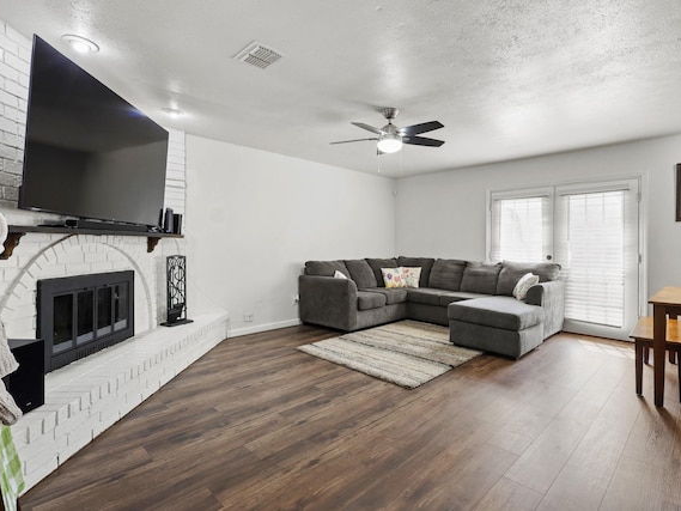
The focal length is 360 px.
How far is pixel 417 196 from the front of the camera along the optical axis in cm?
663

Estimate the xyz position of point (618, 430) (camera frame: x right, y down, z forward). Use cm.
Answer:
(174, 109, 227)

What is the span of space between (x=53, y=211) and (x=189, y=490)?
1717mm

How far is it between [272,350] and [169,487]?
7.38 ft

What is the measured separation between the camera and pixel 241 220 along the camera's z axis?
15.3 feet

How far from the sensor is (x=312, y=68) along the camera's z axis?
2.60 metres

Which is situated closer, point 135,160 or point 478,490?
point 478,490

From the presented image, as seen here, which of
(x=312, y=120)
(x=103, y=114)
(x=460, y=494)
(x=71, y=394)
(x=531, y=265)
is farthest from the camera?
(x=531, y=265)

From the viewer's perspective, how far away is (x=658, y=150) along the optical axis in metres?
4.22

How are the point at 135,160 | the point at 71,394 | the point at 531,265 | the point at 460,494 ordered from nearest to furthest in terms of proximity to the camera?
the point at 460,494, the point at 71,394, the point at 135,160, the point at 531,265

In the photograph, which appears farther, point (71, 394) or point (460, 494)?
point (71, 394)

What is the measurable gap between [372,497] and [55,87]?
2.74 metres

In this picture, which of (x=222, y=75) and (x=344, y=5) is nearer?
(x=344, y=5)

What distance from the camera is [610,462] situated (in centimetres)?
194

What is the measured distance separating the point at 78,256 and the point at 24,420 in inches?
50.9

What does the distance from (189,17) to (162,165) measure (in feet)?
5.28

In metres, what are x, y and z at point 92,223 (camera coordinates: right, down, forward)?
(-1.87, -0.24, 2.72)

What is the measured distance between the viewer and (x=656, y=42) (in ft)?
7.36

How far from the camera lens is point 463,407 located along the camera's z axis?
2.61m

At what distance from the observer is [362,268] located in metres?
5.72

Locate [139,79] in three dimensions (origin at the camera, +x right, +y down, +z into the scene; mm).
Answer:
(-1537, -1346, 2756)

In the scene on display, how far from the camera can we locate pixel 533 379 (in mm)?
3149

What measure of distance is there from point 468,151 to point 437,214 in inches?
63.0
